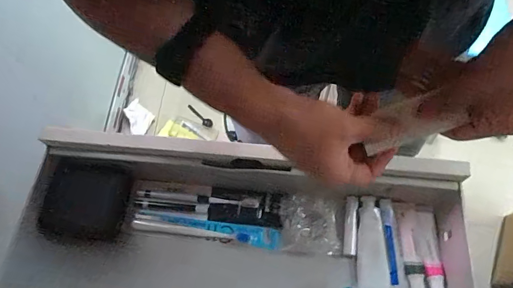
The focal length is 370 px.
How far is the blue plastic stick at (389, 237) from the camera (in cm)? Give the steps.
Endpoints: (384, 199), (397, 285)
Real size: about 12.1 cm
Apparent size = sqrt((397 - 384)^2 + (285 - 199)^2) = 87 px
Distance from the camera = focal length * real size / apparent size = 370 * 12.1 / 87 = 51.5 cm
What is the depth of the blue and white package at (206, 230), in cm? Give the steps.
Endpoints: (133, 217), (281, 239)
Real size: about 21.7 cm
Apparent size = sqrt((281 - 133)^2 + (239 - 217)^2) = 150 px
Distance from the camera = focal length * real size / apparent size = 370 * 21.7 / 150 = 53.5 cm
